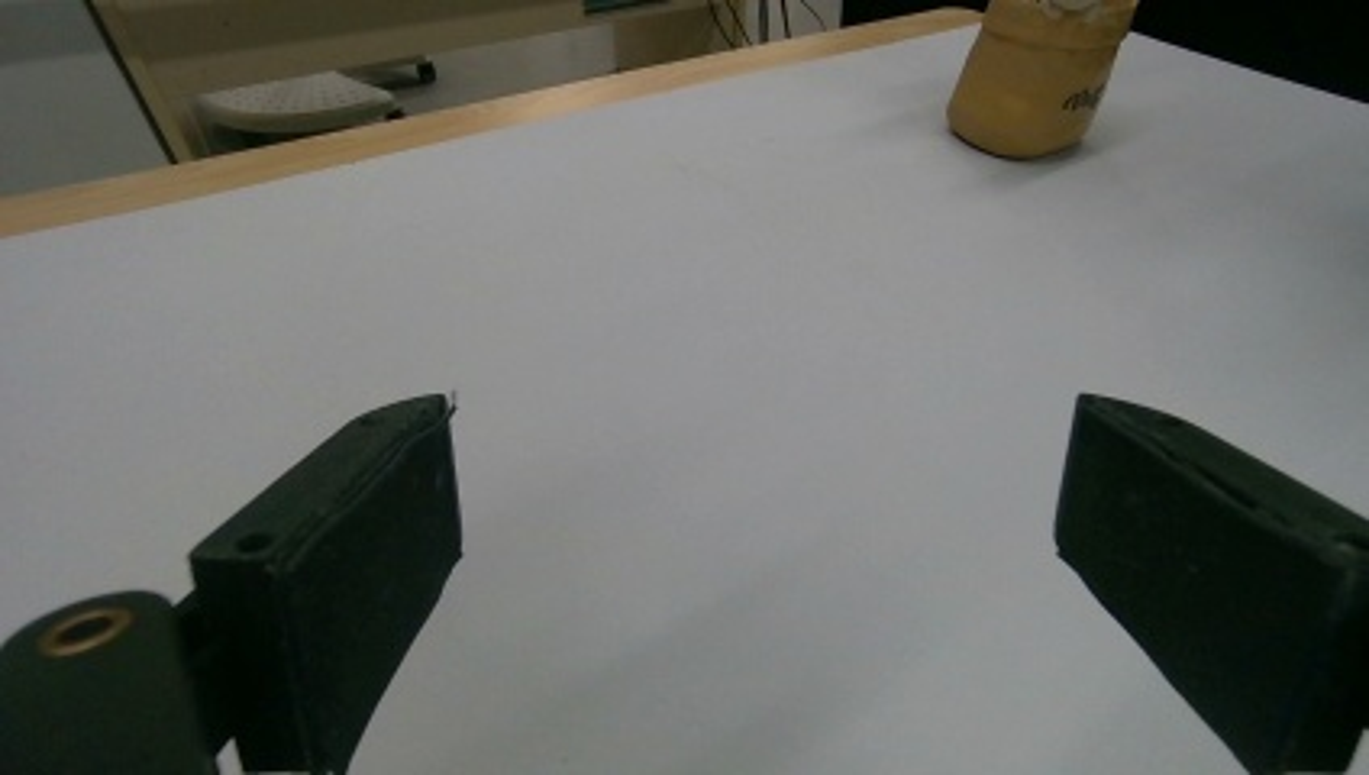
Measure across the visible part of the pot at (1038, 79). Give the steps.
Actual span ≈ 7.4 cm
Edges: (972, 42), (1101, 92)
Span in pixels = √((1101 - 972)² + (92 - 42)²) = 138 px
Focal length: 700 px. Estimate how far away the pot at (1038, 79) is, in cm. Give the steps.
Depth = focal length · actual span / span in pixels = 700 · 7.4 / 138 = 37.5 cm
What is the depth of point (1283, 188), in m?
0.377
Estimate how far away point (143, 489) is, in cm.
22.1
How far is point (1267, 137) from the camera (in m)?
0.424
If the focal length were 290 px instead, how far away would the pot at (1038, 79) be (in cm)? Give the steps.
Depth = focal length · actual span / span in pixels = 290 · 7.4 / 138 = 15.6 cm
